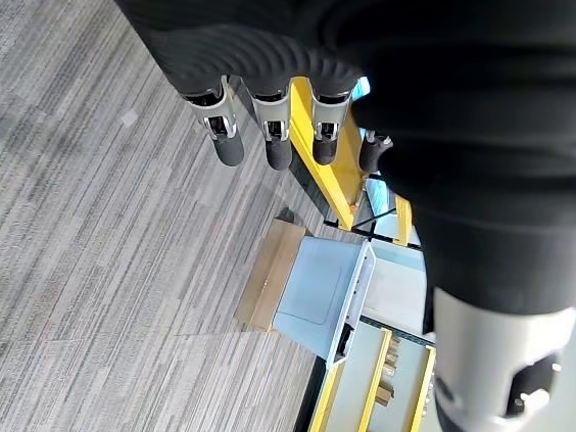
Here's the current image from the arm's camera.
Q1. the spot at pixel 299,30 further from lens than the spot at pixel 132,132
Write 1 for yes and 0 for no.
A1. 0

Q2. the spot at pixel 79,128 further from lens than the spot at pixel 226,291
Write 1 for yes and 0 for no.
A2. 0

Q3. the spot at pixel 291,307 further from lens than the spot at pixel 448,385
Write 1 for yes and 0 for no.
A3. 1

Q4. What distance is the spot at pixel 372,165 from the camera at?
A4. About 17.2 cm from the camera.

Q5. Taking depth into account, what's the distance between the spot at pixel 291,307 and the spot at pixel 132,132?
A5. 68.2 cm or so.

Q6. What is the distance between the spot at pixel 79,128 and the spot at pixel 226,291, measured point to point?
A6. Around 62.1 cm, point to point.

